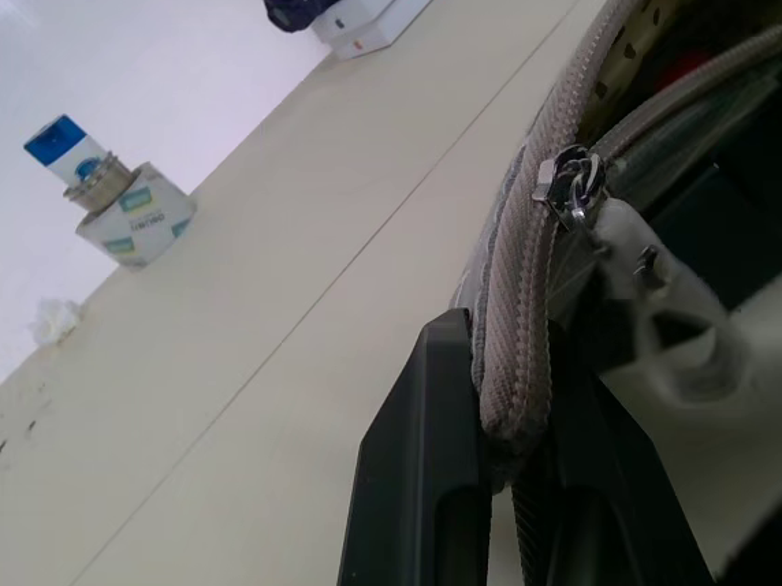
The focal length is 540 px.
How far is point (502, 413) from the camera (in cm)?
6.3
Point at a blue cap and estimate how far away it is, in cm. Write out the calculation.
Pixel: (54, 141)
Edge pixels: (35, 156), (74, 124)
Apparent size = sqrt((74 - 35)**2 + (156 - 124)**2) = 50 px
True size ~ 4.1 cm
Distance = focal length * true size / apparent size = 540 * 4.1 / 50 = 44.3 cm
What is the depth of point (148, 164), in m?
0.516
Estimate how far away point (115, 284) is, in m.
0.532
